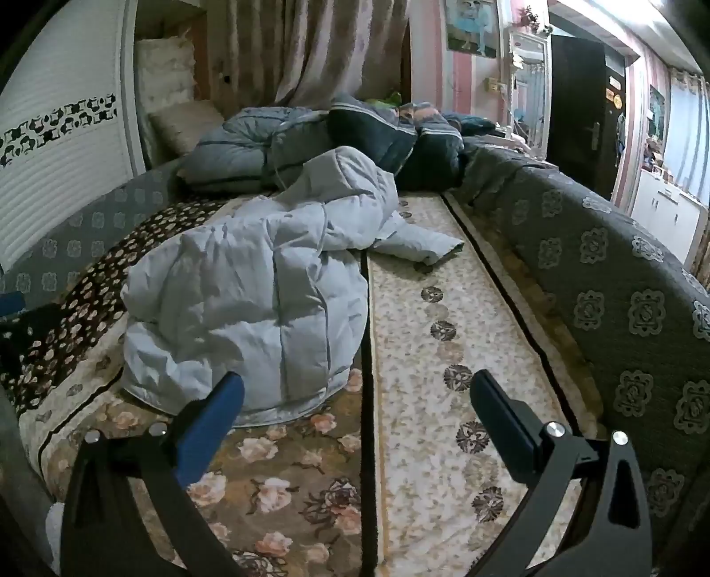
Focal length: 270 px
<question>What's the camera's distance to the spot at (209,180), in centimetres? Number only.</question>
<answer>110.4</answer>
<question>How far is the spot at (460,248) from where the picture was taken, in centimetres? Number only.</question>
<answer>63.7</answer>
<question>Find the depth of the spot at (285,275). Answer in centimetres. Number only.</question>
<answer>31.4</answer>
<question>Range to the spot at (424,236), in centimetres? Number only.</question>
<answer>62.4</answer>
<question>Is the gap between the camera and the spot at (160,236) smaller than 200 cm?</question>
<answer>yes</answer>
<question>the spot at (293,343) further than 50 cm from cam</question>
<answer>no</answer>
